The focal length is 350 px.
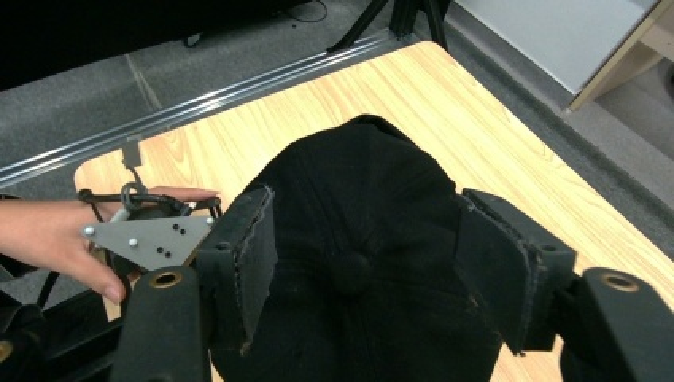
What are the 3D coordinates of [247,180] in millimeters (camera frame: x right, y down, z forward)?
(-116, -13, 449)

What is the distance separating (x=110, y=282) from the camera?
286mm

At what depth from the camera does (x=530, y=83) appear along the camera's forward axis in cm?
147.3

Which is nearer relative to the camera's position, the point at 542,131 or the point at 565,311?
the point at 565,311

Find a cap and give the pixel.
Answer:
(366,239)

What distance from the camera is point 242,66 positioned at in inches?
57.17

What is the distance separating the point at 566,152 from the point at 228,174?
1342 millimetres

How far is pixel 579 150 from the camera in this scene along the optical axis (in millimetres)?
1318

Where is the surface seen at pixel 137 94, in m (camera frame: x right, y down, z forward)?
(-0.775, -0.374, 1.338)

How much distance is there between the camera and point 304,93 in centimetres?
53.6

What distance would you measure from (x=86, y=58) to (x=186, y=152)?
1.20 meters

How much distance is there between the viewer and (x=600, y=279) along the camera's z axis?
67 millimetres

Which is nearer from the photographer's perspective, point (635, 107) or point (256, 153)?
point (256, 153)

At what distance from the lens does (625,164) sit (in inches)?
49.89

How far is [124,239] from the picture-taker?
25.1cm

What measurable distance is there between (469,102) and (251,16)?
1.28 meters

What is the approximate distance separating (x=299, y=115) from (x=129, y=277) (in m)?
0.31
